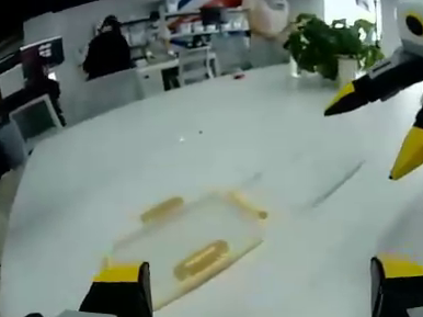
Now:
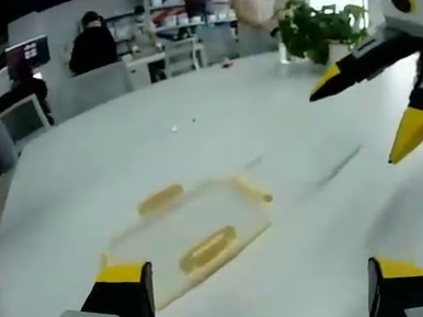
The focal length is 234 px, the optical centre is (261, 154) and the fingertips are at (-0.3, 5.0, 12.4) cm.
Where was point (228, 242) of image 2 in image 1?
[221, 255]
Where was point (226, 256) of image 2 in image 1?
[219, 266]
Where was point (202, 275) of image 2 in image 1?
[195, 283]
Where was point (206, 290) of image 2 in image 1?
[200, 296]
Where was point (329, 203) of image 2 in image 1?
[324, 220]
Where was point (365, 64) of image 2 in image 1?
[379, 84]
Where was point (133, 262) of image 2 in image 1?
[131, 263]
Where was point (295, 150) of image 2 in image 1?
[296, 167]
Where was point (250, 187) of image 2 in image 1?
[246, 203]
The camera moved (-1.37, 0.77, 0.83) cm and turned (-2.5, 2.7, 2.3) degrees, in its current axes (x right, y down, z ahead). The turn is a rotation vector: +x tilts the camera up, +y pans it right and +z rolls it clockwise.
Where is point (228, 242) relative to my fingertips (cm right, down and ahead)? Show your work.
In image 1: (221, 255)
Lens distortion: large, but it has little effect on this depth
Without the rotation = (221, 255) rotated by (2.5, -2.7, -2.3) degrees = (214, 246)
Disparity in x = 214 − 228 = -14 px
Pixels from centre = 214 − 261 = -47 px
Depth = (focal length × move right − pixels from centre × move ahead) / disparity = (234 × (-1.37) − (-47) × 0.83) / (-14) = (-320.58 − (-39.01)) / (-14) = -281.57 / (-14) = 20.1 cm
Right of the camera ≈ -3.0 cm
Down from the camera ≈ 8.1 cm
From the fingertips = (right, down, depth) − fingertips = (-3.0, 8.1, 20.1) − (-0.3, 5.0, 12.4) = (-2.7, 3.1, 7.7) cm
Between the fingers? no
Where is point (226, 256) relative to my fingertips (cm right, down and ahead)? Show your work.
In image 1: (219, 266)
Lens distortion: too large to triangulate
Depth ≈ 19.5 cm
Right of the camera ≈ -3.1 cm
Down from the camera ≈ 9.2 cm
From the fingertips = (right, down, depth) − fingertips = (-3.1, 9.2, 19.5) − (-0.3, 5.0, 12.4) = (-2.8, 4.2, 7.1) cm
Between the fingers? no
